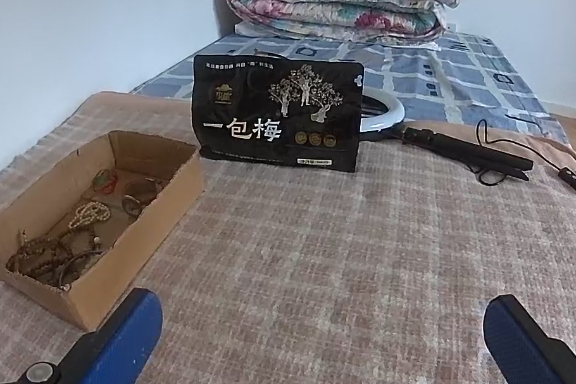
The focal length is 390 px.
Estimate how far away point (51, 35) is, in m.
0.57
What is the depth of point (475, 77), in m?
1.02
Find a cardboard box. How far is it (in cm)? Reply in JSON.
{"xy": [50, 202], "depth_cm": 40.4}
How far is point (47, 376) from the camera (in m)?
0.06
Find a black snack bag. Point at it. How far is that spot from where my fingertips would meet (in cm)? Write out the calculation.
Where the fingertips would meet: at (322, 286), depth ~ 12.9 cm
Black snack bag: at (257, 108), depth ~ 52.0 cm
Ahead = object depth - fingertip depth = 52.0 - 12.9 = 39.1 cm
Right of the fingertips ~ -8.4 cm
Down from the fingertips ~ -13.2 cm
Straight-line distance = sqrt(ahead**2 + right**2 + down**2) = sqrt(39.1**2 + (-8.4)**2 + (-13.2)**2) = 42.1 cm
